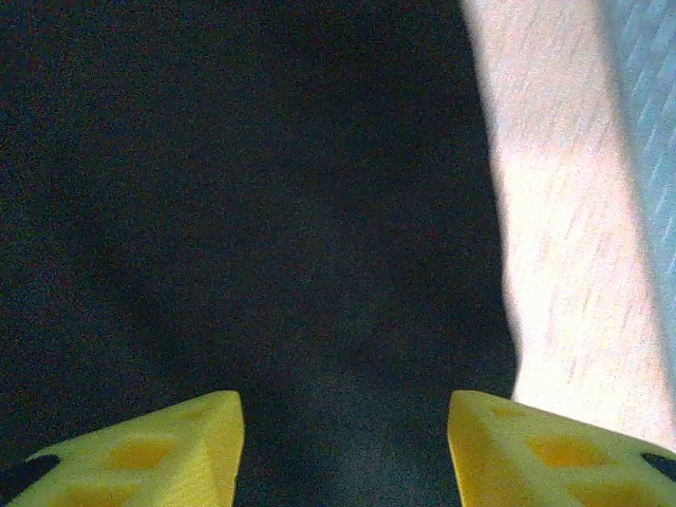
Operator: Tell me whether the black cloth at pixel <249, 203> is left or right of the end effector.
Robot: Left!
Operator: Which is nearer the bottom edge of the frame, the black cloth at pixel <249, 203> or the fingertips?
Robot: The fingertips.
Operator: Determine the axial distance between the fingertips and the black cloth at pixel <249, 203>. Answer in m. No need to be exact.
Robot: 0.13m forward.
